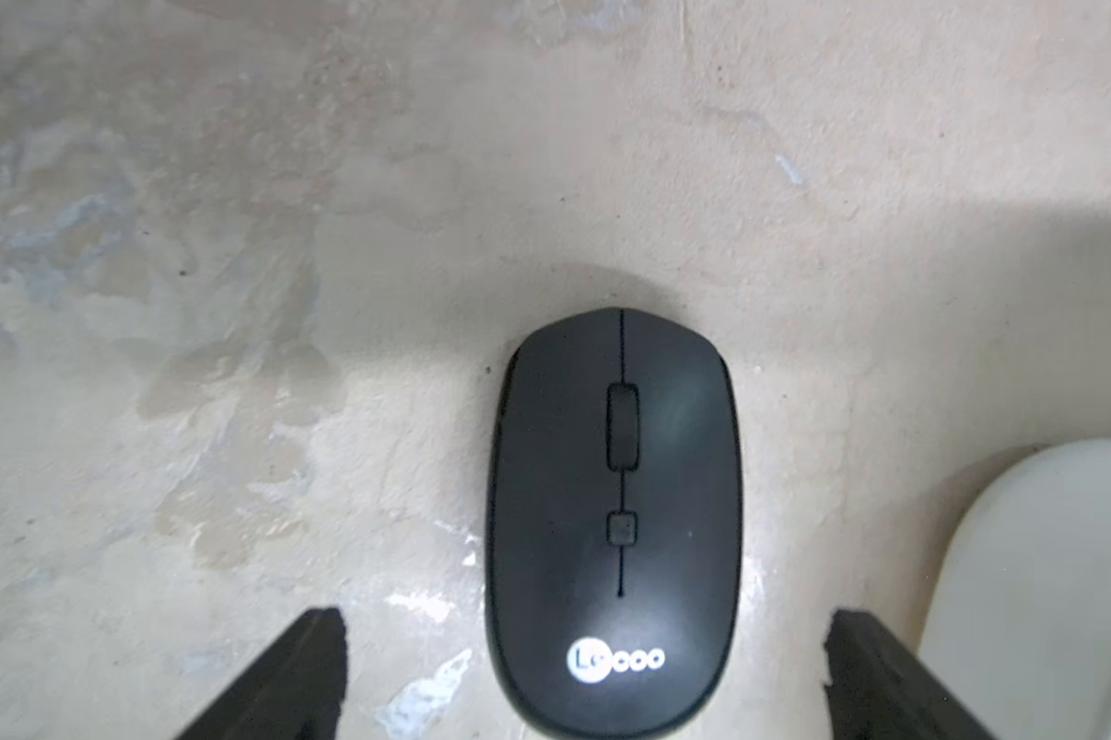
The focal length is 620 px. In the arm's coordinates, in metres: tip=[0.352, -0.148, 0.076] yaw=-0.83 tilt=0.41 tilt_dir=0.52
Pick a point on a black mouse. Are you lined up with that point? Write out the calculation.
Black mouse: at (613, 518)
Spot straight below the gripper: (582, 543)
Offset right in the picture ≈ 0.006 m
Offset up in the picture ≈ 0.005 m
Picture right, in the arm's axes = (cos(yaw), sin(yaw)) = (cos(-0.83), sin(-0.83)) = (0.675, -0.738)
Picture up, in the arm's axes = (-sin(yaw), cos(yaw)) = (0.738, 0.675)
Move = offset right × picture right + offset up × picture up = 0.006 × (0.675, -0.738) + 0.005 × (0.738, 0.675) = (0.008, -0.001) m
New position = tip + move = (0.352, -0.148) + (0.008, -0.001) = (0.360, -0.149) m
Length of the move = √(0.008² + (-0.001)²) = 0.008 m
Lined up (within 0.02 m)? 0.008 < 0.02, so yes
